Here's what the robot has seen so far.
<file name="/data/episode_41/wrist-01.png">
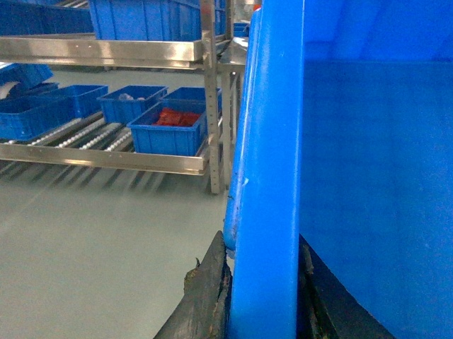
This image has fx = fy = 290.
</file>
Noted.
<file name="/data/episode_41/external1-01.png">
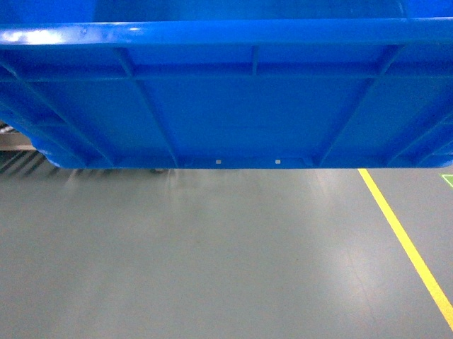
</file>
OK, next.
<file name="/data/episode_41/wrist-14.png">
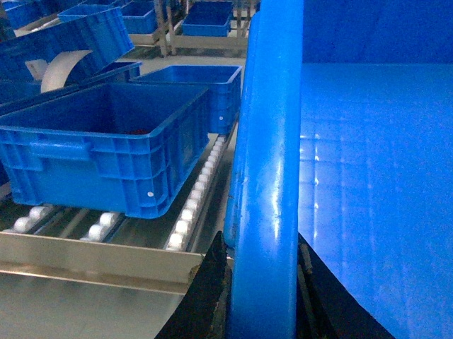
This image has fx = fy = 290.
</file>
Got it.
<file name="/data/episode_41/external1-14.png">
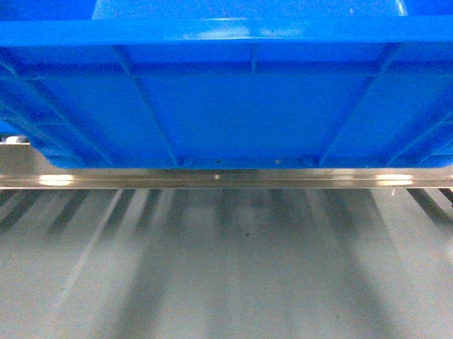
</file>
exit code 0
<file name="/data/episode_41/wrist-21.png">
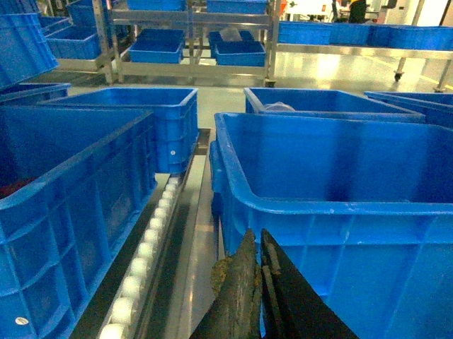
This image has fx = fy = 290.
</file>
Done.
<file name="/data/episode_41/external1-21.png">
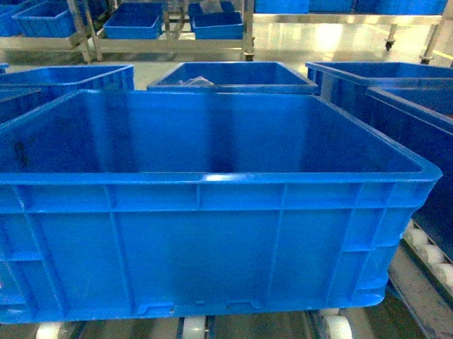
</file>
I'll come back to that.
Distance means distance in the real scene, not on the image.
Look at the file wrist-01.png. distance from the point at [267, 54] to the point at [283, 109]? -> ~0.9 inches.
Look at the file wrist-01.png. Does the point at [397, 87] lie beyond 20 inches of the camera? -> No.
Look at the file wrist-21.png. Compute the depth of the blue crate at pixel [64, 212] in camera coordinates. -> ~10.7 inches.
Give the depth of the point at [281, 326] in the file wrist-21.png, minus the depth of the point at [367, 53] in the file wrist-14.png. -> -7.5 inches.
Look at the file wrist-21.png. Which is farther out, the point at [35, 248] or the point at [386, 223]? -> The point at [35, 248].
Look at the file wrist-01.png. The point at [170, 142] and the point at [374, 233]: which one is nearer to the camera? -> The point at [374, 233].
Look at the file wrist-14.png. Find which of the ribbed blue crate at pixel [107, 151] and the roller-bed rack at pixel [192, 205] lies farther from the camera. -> The roller-bed rack.
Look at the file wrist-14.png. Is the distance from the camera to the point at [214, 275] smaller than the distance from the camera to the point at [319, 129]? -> Yes.
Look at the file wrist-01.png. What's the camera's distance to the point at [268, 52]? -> ~3.6 inches.
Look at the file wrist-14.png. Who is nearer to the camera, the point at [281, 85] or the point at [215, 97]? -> The point at [281, 85].
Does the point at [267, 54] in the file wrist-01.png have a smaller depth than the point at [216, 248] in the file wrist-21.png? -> Yes.
